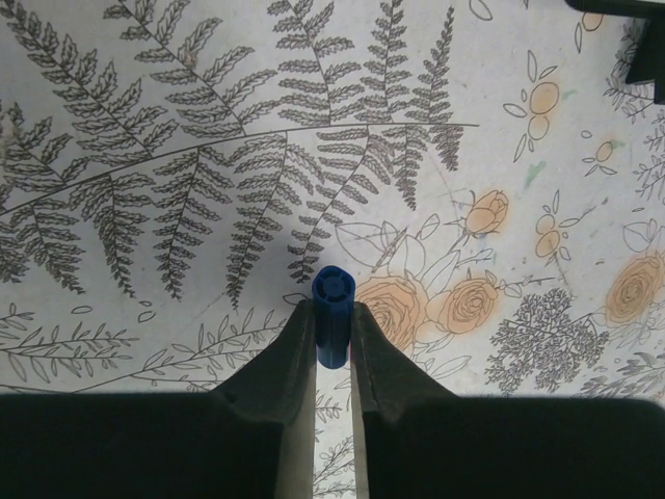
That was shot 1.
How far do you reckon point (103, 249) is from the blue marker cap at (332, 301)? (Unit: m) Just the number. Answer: 0.063
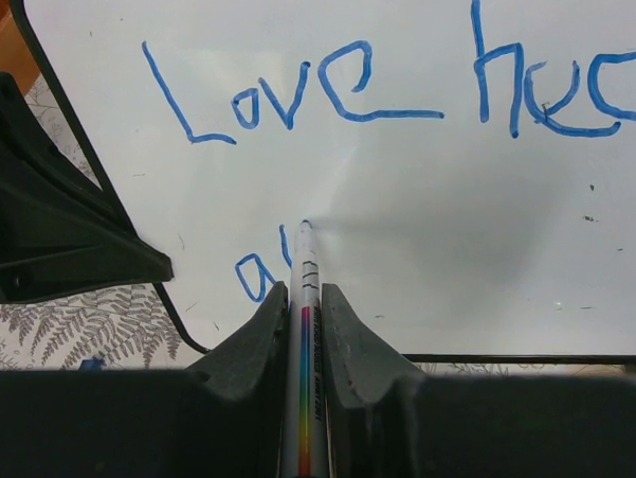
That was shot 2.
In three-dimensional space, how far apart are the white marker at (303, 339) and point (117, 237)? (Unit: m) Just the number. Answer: 0.143
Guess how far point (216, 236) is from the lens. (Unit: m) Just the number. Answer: 0.219
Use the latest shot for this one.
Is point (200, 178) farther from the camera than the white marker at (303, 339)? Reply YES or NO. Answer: YES
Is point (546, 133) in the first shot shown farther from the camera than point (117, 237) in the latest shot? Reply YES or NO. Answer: NO
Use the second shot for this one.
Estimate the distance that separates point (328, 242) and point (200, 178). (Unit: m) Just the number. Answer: 0.064
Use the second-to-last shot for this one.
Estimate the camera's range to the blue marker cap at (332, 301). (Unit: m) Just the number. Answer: 0.126
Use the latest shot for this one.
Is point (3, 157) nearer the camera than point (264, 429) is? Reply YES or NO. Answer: NO
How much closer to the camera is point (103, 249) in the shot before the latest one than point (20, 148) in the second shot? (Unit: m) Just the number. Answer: 0.091
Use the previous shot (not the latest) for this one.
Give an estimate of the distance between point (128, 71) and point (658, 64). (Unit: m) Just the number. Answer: 0.166
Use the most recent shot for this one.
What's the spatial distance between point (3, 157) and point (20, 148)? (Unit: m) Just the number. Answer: 0.014
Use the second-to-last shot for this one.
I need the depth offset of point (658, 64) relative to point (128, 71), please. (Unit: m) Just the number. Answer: 0.042
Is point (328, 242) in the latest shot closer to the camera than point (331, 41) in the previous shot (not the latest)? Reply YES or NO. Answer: NO
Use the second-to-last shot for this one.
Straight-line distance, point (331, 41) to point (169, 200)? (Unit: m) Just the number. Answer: 0.061
